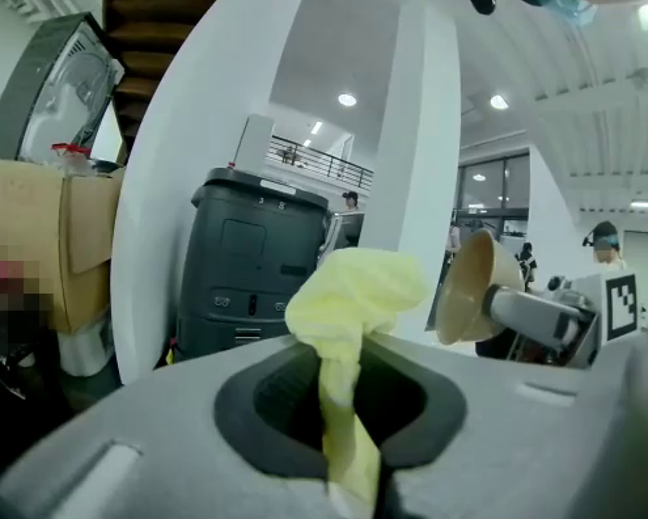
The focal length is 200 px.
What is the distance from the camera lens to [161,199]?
0.609m

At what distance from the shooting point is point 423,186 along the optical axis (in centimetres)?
52.1

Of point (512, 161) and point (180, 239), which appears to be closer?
point (180, 239)

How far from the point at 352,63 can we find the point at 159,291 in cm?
519.6

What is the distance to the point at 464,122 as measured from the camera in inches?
157.29

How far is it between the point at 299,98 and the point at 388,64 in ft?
8.276

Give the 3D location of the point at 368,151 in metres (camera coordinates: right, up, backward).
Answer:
(1.448, 3.533, -5.772)

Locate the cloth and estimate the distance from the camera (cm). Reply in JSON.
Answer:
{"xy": [355, 299], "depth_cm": 9.8}

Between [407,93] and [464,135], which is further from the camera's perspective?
[464,135]

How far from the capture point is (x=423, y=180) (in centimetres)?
51.7

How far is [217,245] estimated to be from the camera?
0.669 m

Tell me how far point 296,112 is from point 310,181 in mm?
2074

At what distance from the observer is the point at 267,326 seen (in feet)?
2.621

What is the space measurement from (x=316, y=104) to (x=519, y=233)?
21.071 feet

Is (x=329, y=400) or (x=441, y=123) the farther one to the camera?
(x=441, y=123)

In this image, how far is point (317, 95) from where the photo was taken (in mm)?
4159

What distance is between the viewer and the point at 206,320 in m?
0.697

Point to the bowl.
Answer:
(465,288)

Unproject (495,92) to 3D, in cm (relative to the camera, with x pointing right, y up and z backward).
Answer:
(398.9, 378.2, -265.2)
